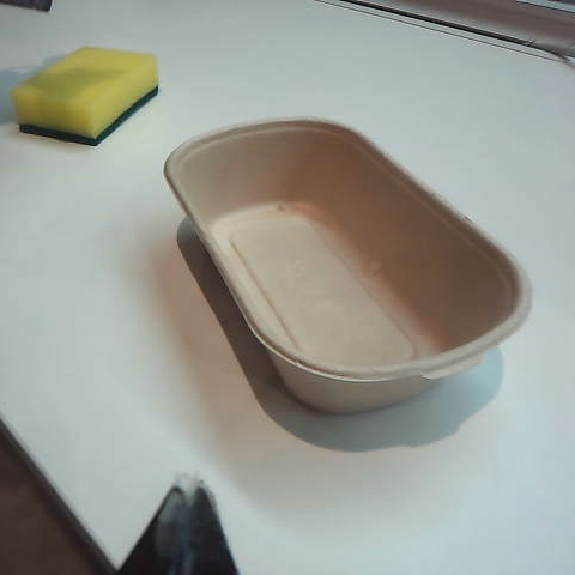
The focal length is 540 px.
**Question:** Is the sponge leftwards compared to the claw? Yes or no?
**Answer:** Yes.

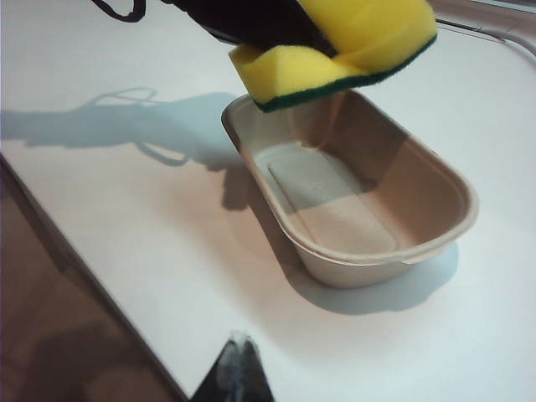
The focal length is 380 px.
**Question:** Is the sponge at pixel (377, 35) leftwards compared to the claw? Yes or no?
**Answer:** No.

